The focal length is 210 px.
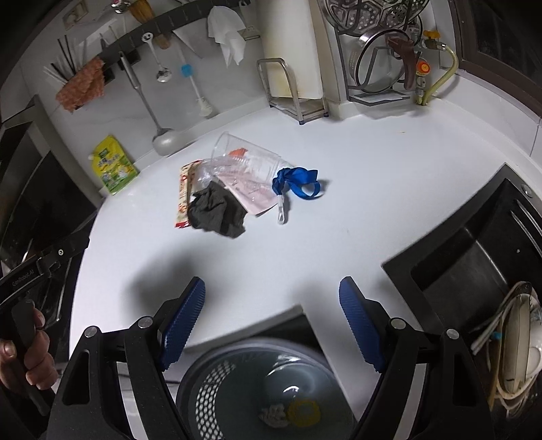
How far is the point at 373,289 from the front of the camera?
7.28 inches

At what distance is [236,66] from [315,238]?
1.817 ft

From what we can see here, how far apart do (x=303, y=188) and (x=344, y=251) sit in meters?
0.120

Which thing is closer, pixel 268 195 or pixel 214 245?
pixel 214 245

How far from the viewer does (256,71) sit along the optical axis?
0.488 meters

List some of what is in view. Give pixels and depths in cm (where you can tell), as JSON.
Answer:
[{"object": "clear plastic cup", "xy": [244, 159]}, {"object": "dark crumpled cloth", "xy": [217, 212], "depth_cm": 27.4}]

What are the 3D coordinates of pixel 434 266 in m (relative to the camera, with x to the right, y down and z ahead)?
(0.179, 0.039, 0.176)

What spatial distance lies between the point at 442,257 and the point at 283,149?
328 millimetres

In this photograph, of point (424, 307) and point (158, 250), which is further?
point (158, 250)

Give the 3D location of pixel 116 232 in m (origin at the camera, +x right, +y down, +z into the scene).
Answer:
(-0.363, 0.003, 0.387)

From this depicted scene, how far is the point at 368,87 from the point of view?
342 millimetres

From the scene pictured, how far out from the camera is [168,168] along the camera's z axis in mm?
494

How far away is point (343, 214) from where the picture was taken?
0.825 ft

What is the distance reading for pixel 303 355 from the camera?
216mm

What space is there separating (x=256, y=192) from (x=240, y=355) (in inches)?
9.75

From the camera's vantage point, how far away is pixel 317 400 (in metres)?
0.344

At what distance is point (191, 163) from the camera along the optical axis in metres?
0.322

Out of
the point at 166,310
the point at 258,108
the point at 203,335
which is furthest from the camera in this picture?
the point at 258,108
